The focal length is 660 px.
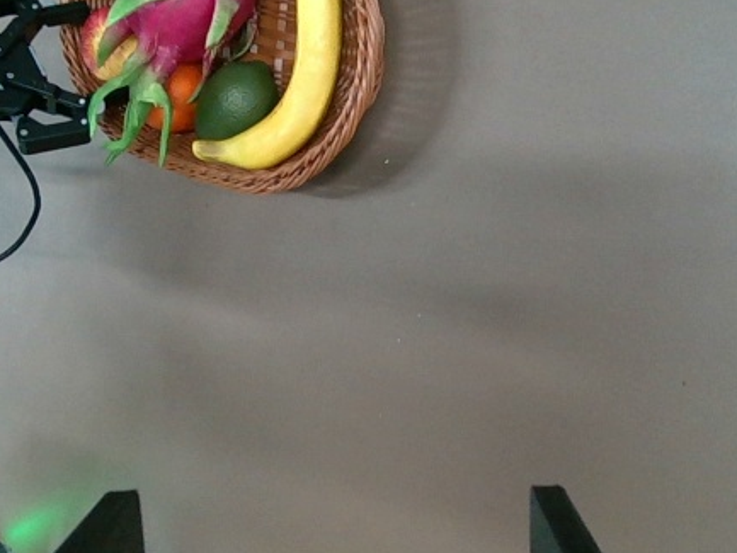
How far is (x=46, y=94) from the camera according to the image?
492 mm

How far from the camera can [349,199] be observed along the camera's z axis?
1.911 feet

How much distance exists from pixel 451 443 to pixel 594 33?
0.35 m

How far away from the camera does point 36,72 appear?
494 millimetres

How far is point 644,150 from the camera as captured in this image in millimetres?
457

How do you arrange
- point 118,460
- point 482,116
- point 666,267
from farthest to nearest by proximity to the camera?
point 118,460 > point 482,116 > point 666,267

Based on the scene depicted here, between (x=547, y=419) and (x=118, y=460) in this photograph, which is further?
(x=118, y=460)

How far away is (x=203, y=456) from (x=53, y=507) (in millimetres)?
321

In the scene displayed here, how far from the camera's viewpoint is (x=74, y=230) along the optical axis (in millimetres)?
774

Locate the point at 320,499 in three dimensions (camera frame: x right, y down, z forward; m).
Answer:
(-0.048, 0.224, 0.670)

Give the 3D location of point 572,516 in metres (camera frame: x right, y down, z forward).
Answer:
(0.041, 0.048, 0.132)

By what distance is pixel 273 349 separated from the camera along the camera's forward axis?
0.66 m

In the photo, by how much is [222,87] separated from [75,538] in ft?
1.51

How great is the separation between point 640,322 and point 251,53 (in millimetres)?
400

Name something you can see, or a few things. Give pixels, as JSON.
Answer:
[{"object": "basket", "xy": [358, 38]}]

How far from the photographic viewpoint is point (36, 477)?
91.7cm

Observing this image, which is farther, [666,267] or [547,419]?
[547,419]

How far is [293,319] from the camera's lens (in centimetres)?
64.0
